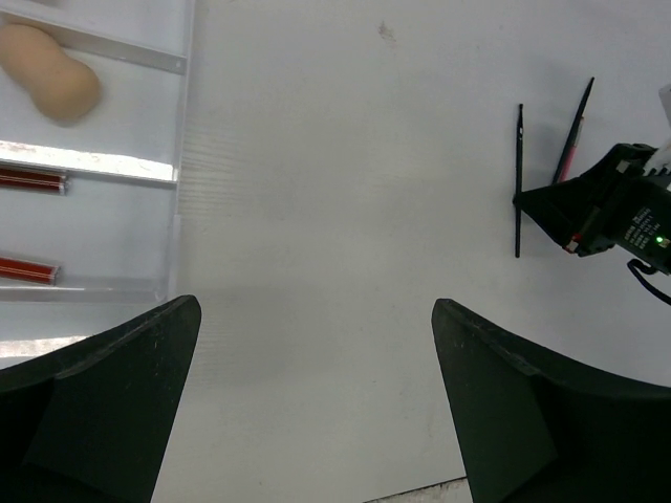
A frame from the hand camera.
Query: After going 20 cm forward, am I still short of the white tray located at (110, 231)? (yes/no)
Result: No
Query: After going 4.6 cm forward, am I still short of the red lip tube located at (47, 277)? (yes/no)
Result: Yes
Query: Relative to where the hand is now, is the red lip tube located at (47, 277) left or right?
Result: left
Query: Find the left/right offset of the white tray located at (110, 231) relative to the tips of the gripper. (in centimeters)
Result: left 14.5
